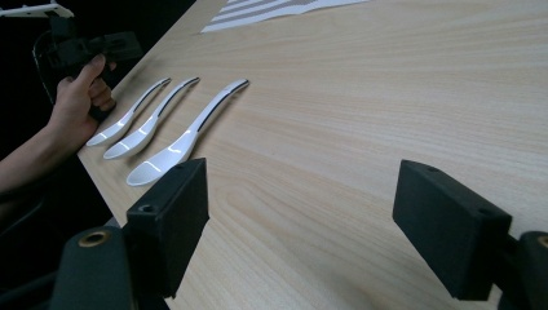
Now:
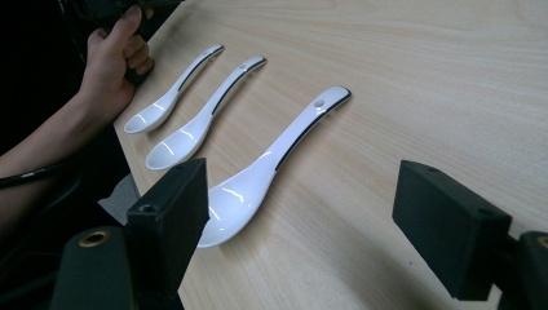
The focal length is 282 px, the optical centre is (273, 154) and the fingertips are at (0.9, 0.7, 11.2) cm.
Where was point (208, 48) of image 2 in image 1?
[158, 81]
